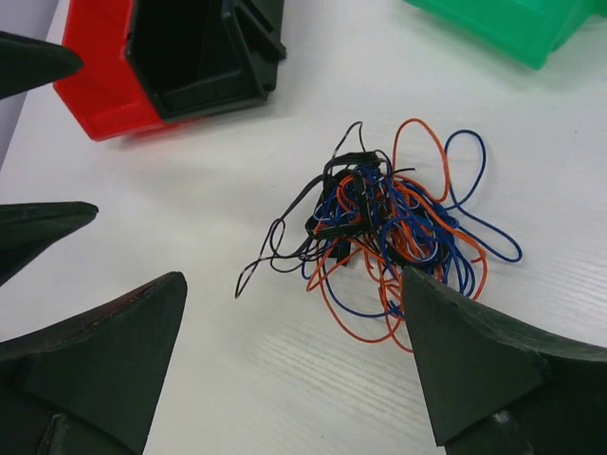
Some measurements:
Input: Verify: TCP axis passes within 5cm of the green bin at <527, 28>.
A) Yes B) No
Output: B
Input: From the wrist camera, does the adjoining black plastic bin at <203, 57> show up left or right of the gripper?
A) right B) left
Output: B
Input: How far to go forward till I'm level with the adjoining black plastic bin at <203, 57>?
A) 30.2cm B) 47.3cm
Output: A
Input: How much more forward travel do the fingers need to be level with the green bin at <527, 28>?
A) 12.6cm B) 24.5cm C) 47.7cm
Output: A
